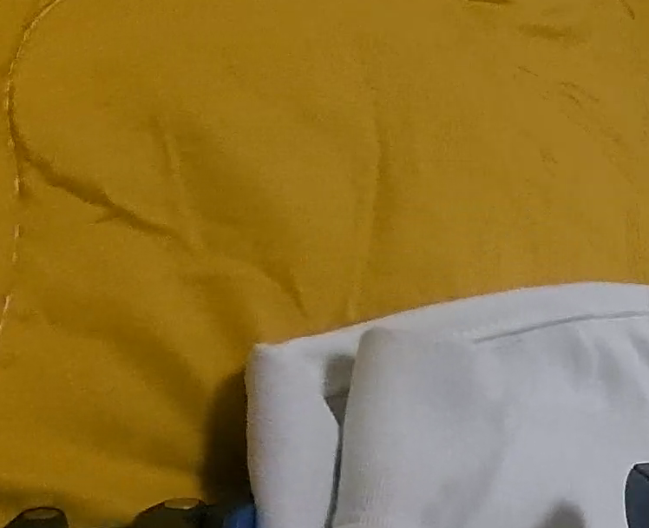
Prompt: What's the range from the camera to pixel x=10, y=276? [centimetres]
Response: 11.1

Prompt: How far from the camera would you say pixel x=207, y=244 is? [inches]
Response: 5.6

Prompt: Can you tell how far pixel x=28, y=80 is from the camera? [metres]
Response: 0.133

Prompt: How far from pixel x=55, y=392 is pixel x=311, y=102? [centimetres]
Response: 12.0

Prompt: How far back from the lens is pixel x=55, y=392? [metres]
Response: 0.106

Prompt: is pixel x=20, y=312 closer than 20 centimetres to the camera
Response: yes

